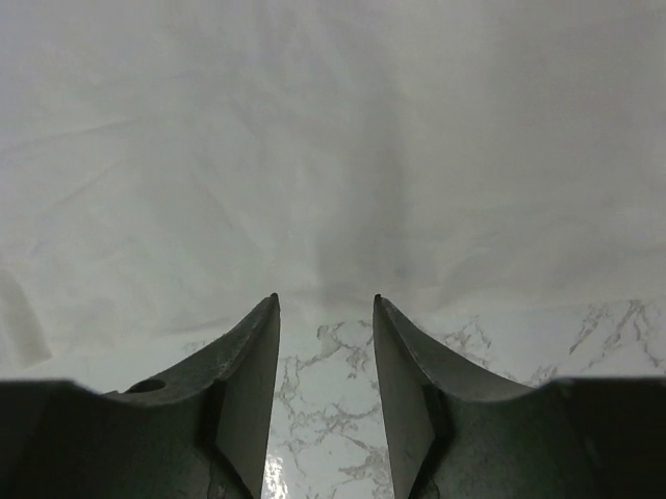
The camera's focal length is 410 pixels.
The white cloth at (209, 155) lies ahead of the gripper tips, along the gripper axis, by 2.8 inches.
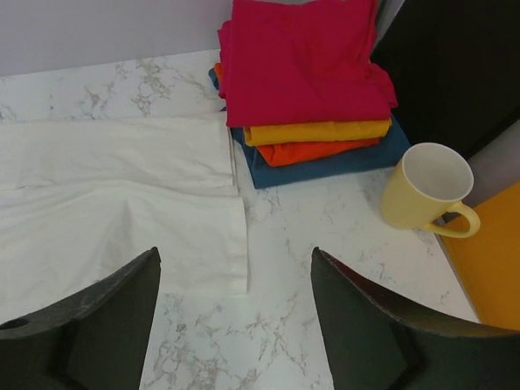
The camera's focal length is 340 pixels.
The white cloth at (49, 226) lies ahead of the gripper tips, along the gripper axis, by 7.8 inches.
